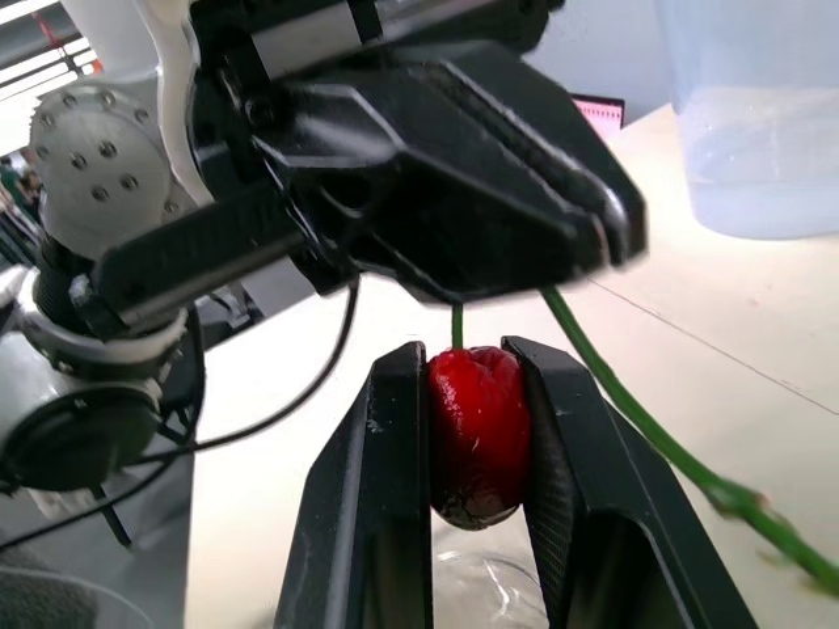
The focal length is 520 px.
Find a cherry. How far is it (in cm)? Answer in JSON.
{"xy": [480, 439], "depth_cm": 7.2}
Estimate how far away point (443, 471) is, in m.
0.07
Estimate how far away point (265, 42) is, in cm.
9.1
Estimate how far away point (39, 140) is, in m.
0.16
